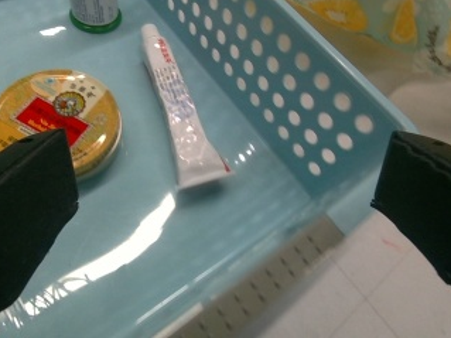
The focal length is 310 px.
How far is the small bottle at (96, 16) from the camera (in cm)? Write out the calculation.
True span ≈ 3.7 cm
Opposite edges: (69, 16), (120, 16)
Apparent span = 120 - 69 = 51 px
Depth = focal length * true span / apparent span = 310 * 3.7 / 51 = 22.5 cm
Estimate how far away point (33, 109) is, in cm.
17.2
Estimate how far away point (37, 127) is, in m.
0.17
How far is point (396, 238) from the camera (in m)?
0.20
